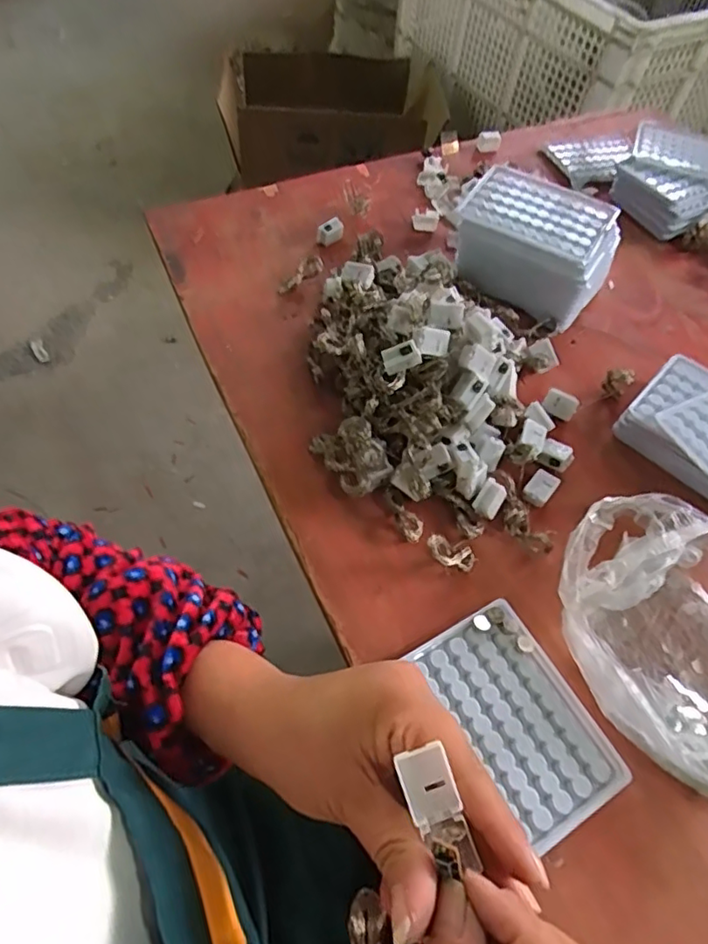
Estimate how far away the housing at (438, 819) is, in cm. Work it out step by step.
Endpoints: (415, 748), (460, 880)
True span ≈ 5.1 cm
Apparent span = sqrt((460 - 415)^2 + (880 - 748)^2) = 139 px
Focal length ≈ 570 px
Distance = focal length * true span / apparent span = 570 * 5.1 / 139 = 20.9 cm
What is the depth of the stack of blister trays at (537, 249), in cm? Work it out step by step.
Endpoints: (458, 202), (605, 281)
True span ≈ 16.5 cm
Apparent span = sqrt((605 - 458)^2 + (281 - 202)^2) = 167 px
Distance = focal length * true span / apparent span = 570 * 16.5 / 167 = 56.3 cm
